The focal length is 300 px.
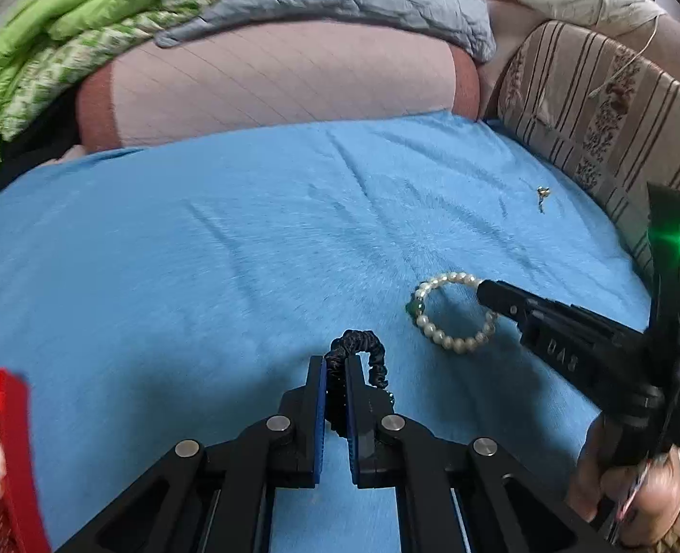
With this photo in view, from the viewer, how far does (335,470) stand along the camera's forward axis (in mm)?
143

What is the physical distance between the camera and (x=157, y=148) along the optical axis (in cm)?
35.3

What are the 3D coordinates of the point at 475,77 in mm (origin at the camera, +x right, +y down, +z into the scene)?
(297, -439, 494)

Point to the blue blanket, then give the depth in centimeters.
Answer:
[194,255], 22.9 centimeters

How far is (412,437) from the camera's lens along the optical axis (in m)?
0.070

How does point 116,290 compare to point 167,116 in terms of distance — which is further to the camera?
point 167,116

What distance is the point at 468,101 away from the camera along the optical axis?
1.670 feet

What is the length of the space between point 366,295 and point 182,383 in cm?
14.7

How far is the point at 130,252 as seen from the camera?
0.731ft

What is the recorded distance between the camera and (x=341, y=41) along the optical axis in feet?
1.256

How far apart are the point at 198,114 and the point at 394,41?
1.200ft

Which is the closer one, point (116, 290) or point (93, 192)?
point (116, 290)

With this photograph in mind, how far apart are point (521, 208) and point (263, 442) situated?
400mm

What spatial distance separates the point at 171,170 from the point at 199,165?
0.038 meters

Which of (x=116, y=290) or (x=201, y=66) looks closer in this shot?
(x=116, y=290)

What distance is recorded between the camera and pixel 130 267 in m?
0.213

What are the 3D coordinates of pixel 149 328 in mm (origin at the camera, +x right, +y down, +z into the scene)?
(-139, 37, 182)

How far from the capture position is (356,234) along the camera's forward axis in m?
0.265
